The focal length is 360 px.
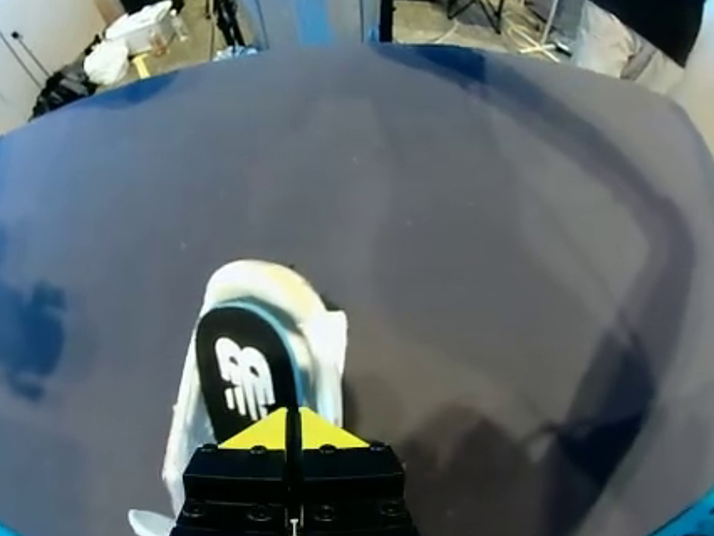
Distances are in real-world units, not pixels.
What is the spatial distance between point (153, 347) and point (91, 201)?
20.6 centimetres

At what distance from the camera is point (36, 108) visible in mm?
1374

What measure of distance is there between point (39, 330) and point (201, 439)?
262mm

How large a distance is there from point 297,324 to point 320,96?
0.990ft

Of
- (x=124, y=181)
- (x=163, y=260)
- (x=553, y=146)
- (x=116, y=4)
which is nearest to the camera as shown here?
(x=163, y=260)

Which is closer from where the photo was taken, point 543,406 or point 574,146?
point 543,406

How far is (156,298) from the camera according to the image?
10.90 inches

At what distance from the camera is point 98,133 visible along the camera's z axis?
0.365m

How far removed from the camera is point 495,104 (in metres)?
0.379

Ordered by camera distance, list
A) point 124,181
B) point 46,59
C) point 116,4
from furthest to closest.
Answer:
point 116,4, point 46,59, point 124,181

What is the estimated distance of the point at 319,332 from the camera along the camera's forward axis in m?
0.183

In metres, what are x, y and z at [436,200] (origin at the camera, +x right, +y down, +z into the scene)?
(0.075, -0.062, 0.320)

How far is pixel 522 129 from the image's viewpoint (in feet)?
1.195

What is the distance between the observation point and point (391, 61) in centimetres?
40.6

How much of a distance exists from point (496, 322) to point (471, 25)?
7.323 ft

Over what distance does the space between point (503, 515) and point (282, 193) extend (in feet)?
1.125

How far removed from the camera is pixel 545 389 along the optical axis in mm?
255

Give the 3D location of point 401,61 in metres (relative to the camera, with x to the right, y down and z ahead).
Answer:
(0.068, -0.268, 0.406)

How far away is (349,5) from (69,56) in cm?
233.8

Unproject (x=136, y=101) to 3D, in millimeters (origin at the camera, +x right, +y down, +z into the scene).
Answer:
(-298, -240, 386)

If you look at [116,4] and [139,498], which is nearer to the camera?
[139,498]

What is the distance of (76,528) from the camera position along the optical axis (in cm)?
18.2

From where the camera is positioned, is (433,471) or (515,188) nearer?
(433,471)
